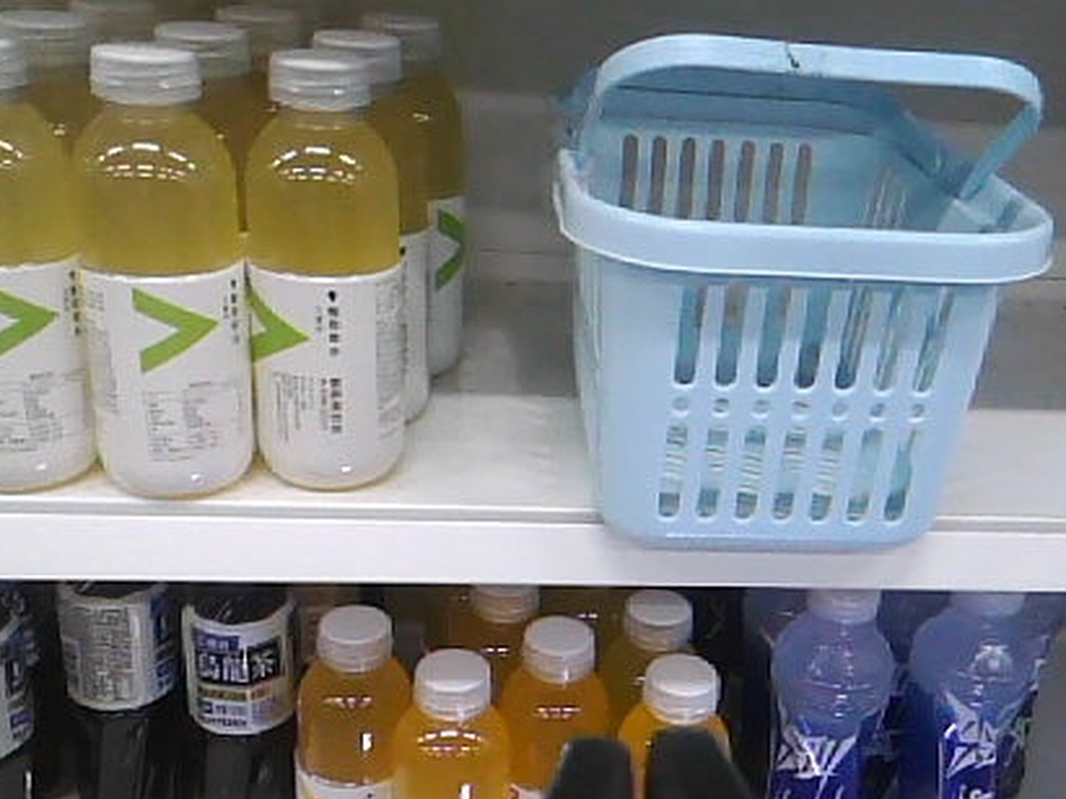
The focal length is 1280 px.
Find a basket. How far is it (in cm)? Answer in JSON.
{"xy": [797, 258], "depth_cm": 47.2}
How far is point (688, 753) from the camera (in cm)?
11.1
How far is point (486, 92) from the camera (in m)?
0.835
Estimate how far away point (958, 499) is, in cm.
62.8
